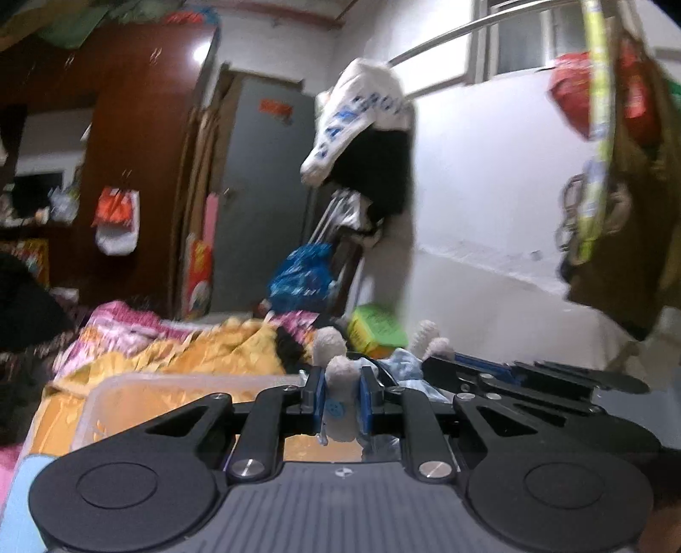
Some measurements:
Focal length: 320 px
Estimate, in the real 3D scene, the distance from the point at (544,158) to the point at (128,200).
roughly 2.288 metres
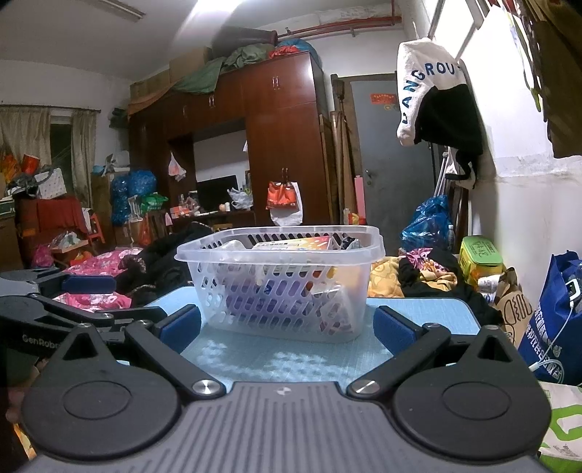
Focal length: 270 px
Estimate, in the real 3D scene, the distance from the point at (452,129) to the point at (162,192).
roughly 3.188 metres
